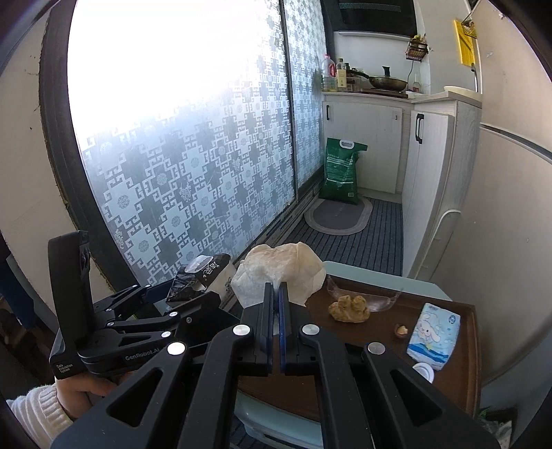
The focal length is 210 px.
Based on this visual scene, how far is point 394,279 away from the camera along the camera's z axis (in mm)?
280

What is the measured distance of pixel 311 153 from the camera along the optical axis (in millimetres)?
1340

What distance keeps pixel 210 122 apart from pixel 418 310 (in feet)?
2.04

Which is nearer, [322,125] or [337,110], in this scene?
[337,110]

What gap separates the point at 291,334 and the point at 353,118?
140.7cm

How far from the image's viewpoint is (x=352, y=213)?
1.24 m

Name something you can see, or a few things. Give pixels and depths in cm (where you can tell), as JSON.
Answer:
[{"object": "small nut shell", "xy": [401, 330], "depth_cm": 19.3}, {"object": "blue tissue packet", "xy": [434, 335], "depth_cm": 16.8}, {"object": "brown tray-like tabletop", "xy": [459, 376]}, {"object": "patterned glass door", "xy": [193, 172]}, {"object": "crumpled stained paper napkin", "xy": [279, 269], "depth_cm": 12.6}, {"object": "clear plastic wrapper", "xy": [379, 300]}]

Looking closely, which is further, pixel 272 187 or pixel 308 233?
pixel 308 233

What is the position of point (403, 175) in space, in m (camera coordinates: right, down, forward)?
(0.847, -0.382, 1.183)

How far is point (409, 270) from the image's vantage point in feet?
1.99

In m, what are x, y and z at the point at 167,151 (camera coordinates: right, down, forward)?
(-0.251, -0.191, 0.421)

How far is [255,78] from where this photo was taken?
60.9cm

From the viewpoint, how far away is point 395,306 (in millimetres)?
227

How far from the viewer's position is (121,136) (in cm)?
30.9

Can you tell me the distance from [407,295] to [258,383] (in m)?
0.20

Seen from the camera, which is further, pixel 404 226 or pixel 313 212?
pixel 313 212

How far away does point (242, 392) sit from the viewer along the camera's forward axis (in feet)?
0.55

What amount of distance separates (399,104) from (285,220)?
101.1 centimetres
